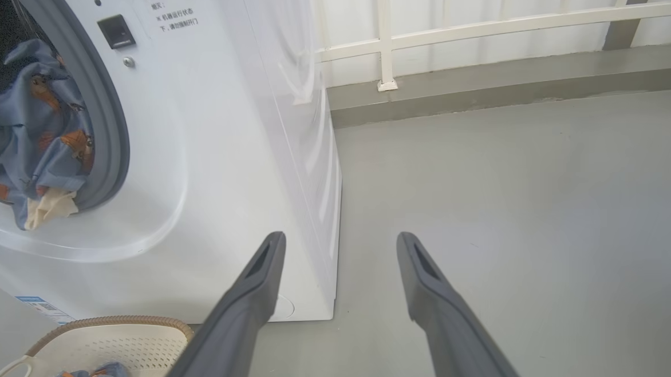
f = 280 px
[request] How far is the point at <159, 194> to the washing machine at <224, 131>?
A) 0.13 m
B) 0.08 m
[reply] A)
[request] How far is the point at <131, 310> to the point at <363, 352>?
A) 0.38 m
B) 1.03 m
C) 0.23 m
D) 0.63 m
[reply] A)
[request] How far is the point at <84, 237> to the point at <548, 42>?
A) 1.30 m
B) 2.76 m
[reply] A)
